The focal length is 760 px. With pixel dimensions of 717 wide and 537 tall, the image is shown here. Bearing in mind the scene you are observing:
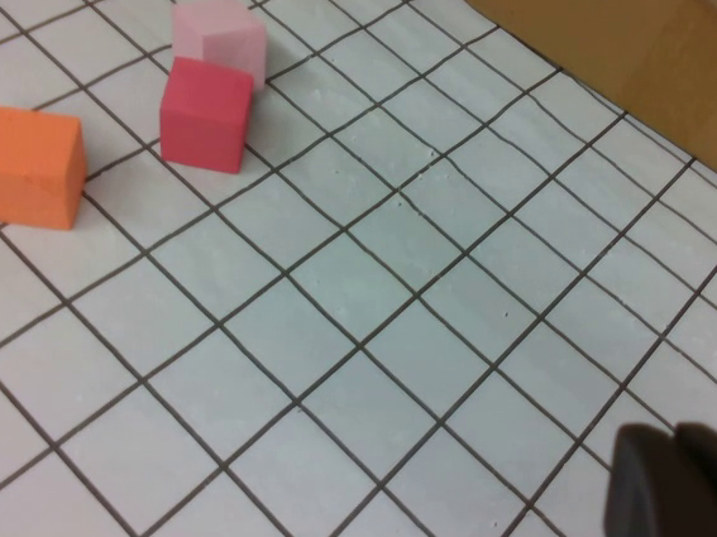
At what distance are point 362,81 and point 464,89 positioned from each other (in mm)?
62

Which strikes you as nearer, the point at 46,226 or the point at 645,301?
the point at 46,226

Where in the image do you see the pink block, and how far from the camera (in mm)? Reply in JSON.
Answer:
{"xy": [221, 34], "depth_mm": 366}

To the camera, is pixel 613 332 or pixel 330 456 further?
pixel 613 332

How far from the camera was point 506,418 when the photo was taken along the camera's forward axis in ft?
1.093

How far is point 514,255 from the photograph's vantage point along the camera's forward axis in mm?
385

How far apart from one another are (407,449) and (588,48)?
27.2cm

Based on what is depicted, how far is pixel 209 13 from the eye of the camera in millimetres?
382

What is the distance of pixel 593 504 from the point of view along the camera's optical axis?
32.0 cm

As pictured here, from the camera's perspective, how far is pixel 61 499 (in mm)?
274

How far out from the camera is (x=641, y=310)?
0.384 meters

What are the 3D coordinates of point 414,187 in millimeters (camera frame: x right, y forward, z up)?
(29, 395, 42)

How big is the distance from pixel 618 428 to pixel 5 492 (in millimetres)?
251

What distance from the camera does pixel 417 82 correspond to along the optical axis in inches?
17.32

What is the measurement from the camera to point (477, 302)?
0.364m

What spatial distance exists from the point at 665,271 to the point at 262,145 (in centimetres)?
21.9

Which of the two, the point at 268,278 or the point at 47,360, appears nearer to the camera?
the point at 47,360

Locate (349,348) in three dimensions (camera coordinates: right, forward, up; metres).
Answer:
(-0.004, 0.334, -0.035)
